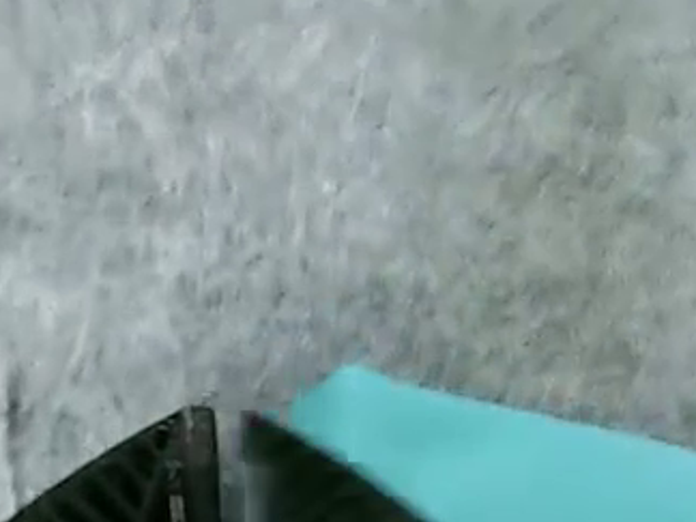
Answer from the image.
For this image, determine the depth of the surface at <230, 160>.
141 mm
What distance separates the surface at <106, 9> from the camera?
138 mm
What is the Euclidean distance between the surface at <230, 160> and the grey desk located at <452, 56>?
37 mm
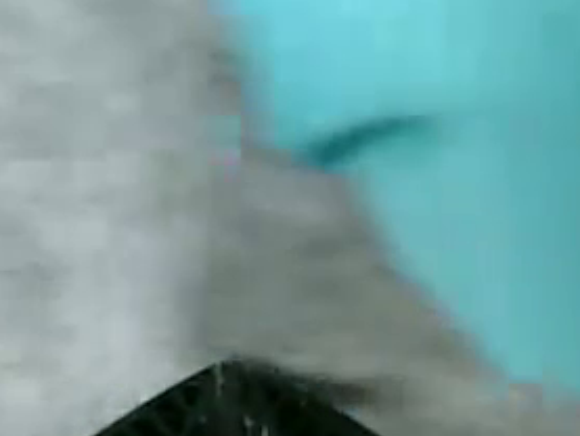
For this image, determine the depth of the surface at <323, 101>.
114 mm
What distance separates the surface at <195, 177> from the camera?
118 mm
What is the Euclidean distance between the surface at <323, 107> and the surface at <576, 120>?
30 mm
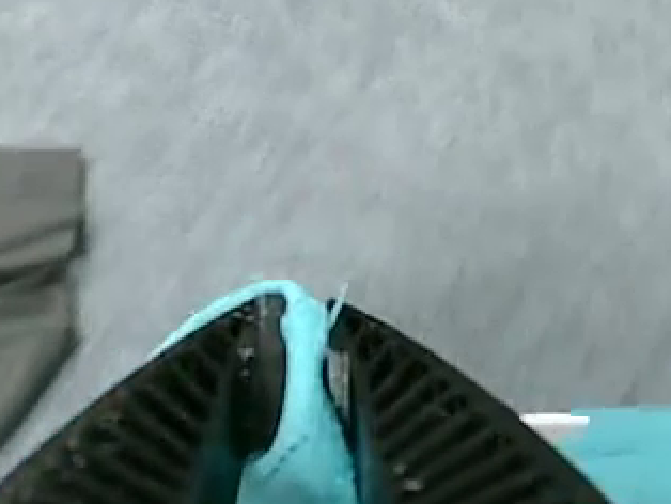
For this image, determine the depth of the surface at <360, 154>.
412 mm
What distance separates the surface at <481, 3> from the camera?
449 mm
What is the Euclidean distance between the surface at <112, 146> and the surface at <439, 438>?
313 mm
